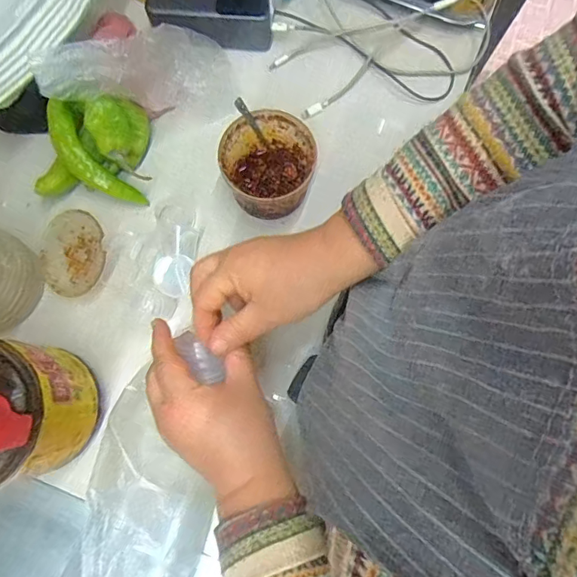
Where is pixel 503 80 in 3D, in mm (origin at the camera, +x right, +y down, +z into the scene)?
(120, -117, 265)

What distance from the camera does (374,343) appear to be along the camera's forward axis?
0.892 feet

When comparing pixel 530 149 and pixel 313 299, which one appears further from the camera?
pixel 313 299

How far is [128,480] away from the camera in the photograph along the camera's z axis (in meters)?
0.376

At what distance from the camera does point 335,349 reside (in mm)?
305

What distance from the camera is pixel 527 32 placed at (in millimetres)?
1911

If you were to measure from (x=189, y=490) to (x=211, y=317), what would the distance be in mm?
155

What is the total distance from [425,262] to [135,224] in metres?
0.338

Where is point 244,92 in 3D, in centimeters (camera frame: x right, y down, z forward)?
(-4.8, -21.3, 51.5)

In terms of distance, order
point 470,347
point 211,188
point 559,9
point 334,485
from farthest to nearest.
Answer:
point 559,9
point 211,188
point 334,485
point 470,347

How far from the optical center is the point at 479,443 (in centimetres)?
16.5

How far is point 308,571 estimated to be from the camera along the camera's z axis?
0.923ft

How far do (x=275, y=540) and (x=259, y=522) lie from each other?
1.4 cm

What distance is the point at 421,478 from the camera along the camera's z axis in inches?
7.19

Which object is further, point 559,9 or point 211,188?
point 559,9

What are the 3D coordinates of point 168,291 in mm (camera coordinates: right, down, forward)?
(-110, 3, 431)

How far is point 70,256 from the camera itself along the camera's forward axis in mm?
471

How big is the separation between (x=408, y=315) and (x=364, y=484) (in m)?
0.093

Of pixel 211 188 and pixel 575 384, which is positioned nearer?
pixel 575 384

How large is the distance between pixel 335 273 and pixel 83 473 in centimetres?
31.1

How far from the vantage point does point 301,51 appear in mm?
523

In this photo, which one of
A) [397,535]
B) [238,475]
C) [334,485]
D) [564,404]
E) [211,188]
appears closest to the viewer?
[564,404]

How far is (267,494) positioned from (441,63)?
483 mm
